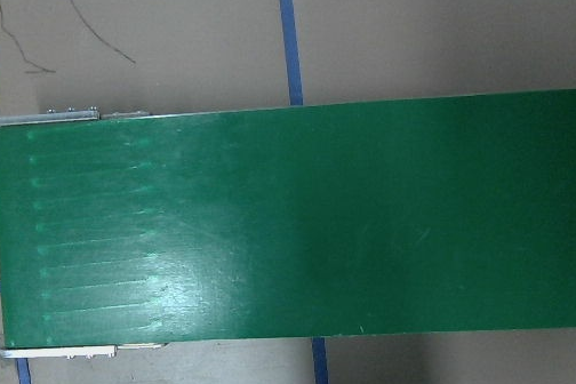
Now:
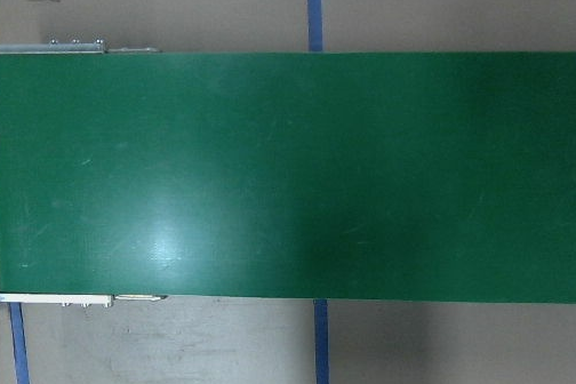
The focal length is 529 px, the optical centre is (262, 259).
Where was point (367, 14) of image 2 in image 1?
[342, 66]
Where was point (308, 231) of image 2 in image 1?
[299, 272]
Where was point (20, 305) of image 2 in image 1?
[26, 360]
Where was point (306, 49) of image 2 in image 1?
[288, 101]
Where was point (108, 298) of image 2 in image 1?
[111, 349]
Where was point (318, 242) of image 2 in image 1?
[309, 283]
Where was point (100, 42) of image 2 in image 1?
[93, 109]
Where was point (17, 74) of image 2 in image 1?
[18, 143]
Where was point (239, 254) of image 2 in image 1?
[235, 298]
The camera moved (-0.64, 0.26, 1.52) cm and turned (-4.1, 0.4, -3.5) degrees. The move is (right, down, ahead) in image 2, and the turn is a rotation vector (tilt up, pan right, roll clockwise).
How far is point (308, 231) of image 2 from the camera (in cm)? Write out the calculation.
Same point in image 1: (299, 272)
Lens distortion: small
With the camera's turn undone = (299, 272) rotated by (4.1, -0.4, 3.5) degrees = (296, 236)
Parallax in x = 296 − 308 = -12 px
Pixels from centre = 296 − 262 = 34 px
Depth = (focal length × move right − pixels from centre × move ahead) ÷ parallax = (529 × (-0.64) − 34 × 1.52) ÷ (-12) = (-338.56 − 51.68) ÷ (-12) = -390.24 ÷ (-12) = 32.5 cm
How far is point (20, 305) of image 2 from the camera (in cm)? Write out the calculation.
Same point in image 1: (26, 360)
Lens distortion: small
With the camera's turn undone = (26, 360) rotated by (4.1, -0.4, 3.5) degrees = (19, 307)
Parallax in y = 307 − 305 = 2 px, too small to triangulate
Estimated depth ≈ 42.1 cm
